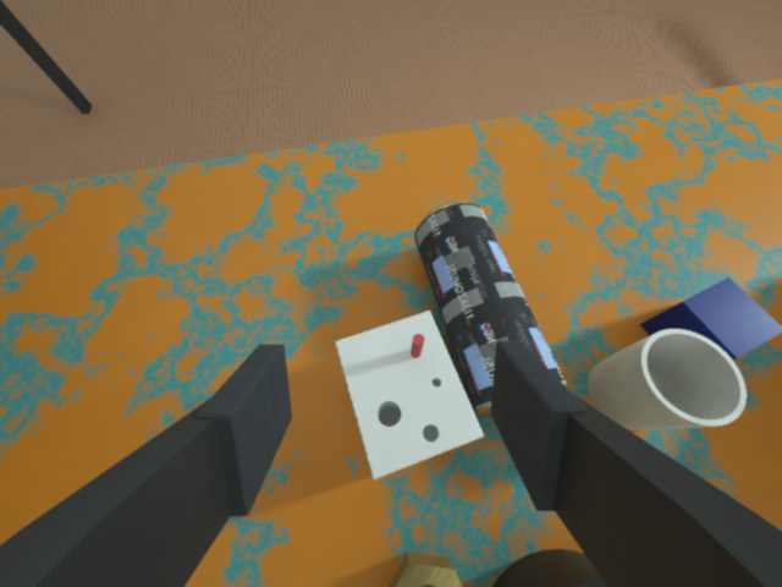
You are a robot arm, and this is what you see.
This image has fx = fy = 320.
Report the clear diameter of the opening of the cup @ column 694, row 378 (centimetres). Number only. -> 4.3
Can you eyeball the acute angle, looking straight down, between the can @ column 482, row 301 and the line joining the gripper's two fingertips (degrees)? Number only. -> 77
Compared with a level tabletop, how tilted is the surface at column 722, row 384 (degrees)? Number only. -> 89
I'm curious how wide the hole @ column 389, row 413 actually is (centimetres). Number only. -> 1.2
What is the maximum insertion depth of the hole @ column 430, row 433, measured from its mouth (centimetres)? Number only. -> 0.9
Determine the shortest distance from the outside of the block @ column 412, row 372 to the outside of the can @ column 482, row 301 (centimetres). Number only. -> 0.7
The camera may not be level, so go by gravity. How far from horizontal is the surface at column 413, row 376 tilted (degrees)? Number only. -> 0
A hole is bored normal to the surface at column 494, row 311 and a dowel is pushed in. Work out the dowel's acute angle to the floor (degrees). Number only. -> 81
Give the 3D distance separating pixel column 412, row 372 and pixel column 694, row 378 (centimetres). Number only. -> 16.2
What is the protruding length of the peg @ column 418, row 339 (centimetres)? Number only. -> 2.3
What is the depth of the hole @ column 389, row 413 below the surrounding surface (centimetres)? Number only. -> 1.8
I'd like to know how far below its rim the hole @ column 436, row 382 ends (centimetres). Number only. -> 0.5
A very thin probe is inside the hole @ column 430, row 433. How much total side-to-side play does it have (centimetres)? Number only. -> 0.8
